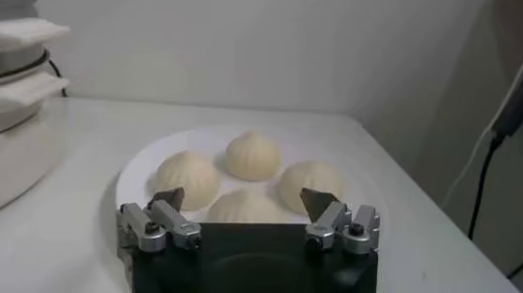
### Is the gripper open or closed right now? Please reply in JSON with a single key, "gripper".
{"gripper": "open"}

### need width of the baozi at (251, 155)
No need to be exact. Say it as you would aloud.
Eight centimetres

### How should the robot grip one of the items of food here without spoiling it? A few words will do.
Gently, by the sides, without squeezing

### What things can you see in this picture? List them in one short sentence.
I can see four pale buns on a white plate, a white table, a white stacked object at the left, some cables and a black gripper.

